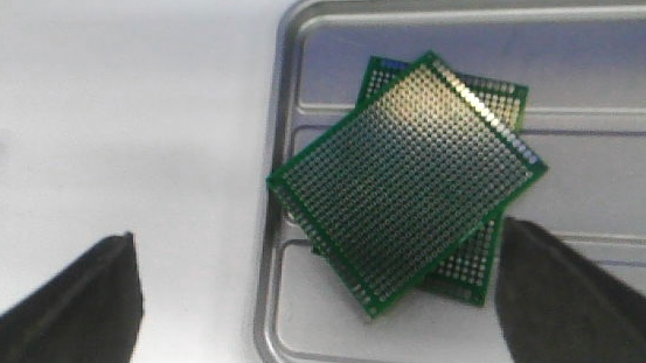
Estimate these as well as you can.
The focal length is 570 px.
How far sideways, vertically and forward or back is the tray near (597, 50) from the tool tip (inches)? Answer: 4.2 right, 0.6 up and 4.6 forward
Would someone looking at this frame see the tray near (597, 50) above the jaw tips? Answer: yes
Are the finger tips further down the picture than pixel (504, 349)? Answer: no
